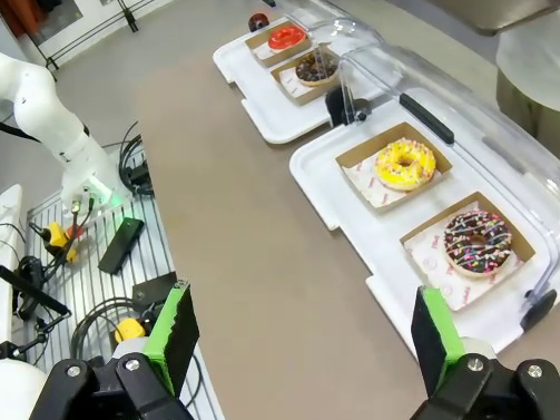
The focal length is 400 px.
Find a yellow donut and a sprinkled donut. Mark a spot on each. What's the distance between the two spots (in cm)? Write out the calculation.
Yellow donut: pixel (404, 163), depth ≈ 63.0 cm
Sprinkled donut: pixel (477, 237), depth ≈ 49.1 cm
Gap across the image ≈ 12.2 cm
Depth gap = 63.0 - 49.1 = 13.9 cm
Total distance = sqrt(gap across the image^2 + depth gap^2) = sqrt(12.2^2 + 13.9^2) = 18.5 cm
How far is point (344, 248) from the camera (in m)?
0.587
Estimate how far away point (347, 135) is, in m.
0.709
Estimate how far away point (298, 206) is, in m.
0.660
